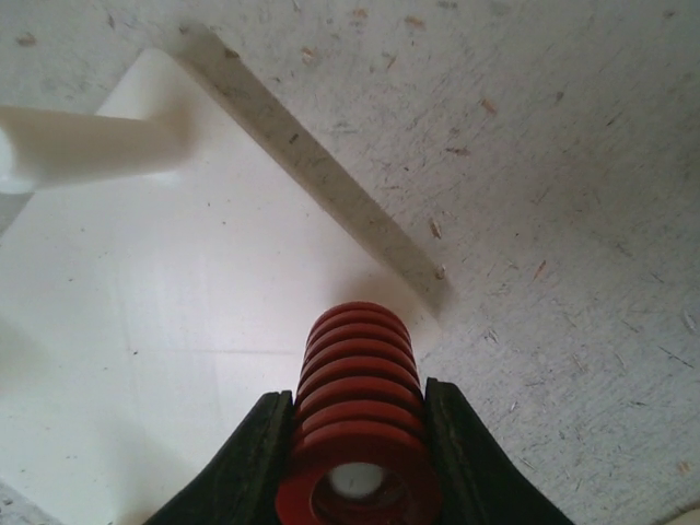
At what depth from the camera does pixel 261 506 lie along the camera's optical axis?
0.06m

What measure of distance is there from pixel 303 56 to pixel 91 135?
6.2 cm

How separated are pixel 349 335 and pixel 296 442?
0.03 meters

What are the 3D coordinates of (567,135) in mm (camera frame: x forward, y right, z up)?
(125, 66, 37)

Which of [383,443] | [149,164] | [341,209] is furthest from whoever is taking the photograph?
[341,209]

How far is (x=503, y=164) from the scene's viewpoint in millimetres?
127

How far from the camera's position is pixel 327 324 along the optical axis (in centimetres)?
11.2

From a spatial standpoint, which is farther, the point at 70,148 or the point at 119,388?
the point at 119,388

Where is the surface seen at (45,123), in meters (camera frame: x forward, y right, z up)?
(0.072, -0.052, 0.024)

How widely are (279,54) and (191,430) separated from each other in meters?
0.13

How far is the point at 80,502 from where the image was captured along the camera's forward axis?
0.507 ft

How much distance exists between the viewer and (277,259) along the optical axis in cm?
13.5

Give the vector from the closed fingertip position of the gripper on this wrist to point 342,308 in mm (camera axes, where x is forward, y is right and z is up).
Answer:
(22, -2, 20)

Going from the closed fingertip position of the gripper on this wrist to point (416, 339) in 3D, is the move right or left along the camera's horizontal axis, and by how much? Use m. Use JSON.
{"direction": "right", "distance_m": 0.022}

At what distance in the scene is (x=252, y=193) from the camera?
13.0 cm

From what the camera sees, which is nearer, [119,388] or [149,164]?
[149,164]

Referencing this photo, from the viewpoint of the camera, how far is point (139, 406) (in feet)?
0.48

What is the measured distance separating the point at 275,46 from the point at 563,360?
5.33 inches

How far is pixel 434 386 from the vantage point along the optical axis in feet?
0.29

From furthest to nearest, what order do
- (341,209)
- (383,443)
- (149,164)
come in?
(341,209) > (149,164) > (383,443)

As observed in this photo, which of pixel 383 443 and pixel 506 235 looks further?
pixel 506 235

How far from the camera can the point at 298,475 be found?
0.08 metres

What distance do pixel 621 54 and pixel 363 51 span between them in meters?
0.07

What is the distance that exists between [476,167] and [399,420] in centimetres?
8.0

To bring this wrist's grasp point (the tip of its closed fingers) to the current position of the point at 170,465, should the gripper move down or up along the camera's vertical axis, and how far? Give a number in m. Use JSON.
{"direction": "down", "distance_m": 0.041}

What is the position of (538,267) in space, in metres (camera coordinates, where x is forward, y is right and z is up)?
(0.135, 0.061, -0.002)

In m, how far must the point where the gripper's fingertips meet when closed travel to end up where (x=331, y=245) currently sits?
0.05
